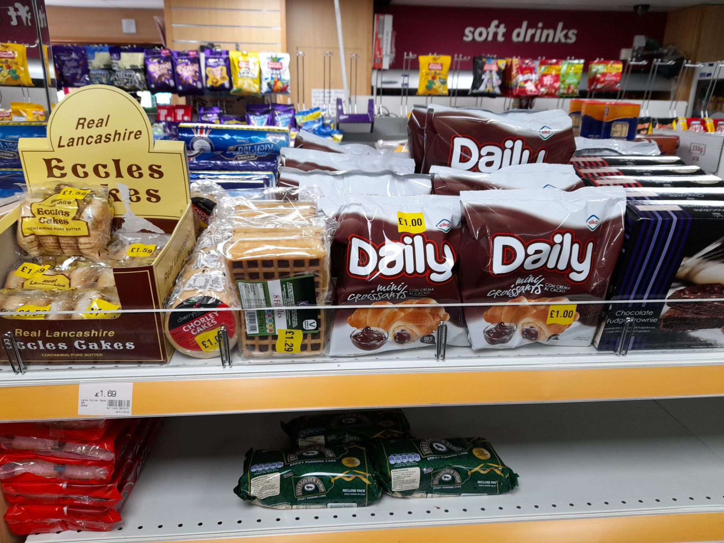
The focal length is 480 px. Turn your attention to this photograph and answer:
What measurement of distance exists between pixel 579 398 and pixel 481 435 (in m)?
0.40

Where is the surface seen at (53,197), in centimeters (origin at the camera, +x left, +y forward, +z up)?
(61, 96, 15)

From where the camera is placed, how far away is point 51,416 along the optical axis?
2.82 feet

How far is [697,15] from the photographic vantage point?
6494 mm

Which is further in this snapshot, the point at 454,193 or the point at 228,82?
the point at 228,82

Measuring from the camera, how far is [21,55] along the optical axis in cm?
243

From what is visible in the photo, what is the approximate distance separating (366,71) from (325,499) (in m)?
6.01

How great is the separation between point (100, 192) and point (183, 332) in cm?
38

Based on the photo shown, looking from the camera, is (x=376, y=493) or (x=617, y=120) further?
(x=617, y=120)

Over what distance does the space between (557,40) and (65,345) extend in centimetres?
776

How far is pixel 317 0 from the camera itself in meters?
5.89

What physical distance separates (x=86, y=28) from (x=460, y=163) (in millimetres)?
9489

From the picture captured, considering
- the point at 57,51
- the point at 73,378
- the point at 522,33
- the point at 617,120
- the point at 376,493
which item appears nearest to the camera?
the point at 73,378

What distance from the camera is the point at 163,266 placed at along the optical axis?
88 centimetres

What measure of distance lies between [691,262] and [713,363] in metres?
0.22

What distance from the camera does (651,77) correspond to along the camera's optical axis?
11.8 feet

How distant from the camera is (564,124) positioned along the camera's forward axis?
4.09ft

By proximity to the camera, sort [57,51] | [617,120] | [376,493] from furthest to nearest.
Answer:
1. [57,51]
2. [617,120]
3. [376,493]

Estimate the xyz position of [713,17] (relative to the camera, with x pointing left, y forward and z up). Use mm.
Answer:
(-4743, 6446, 3428)

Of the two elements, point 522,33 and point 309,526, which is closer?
point 309,526

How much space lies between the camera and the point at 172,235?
3.07ft

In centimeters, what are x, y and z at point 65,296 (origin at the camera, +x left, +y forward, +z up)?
(55, 89, -5)

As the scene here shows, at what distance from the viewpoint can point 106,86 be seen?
998 mm
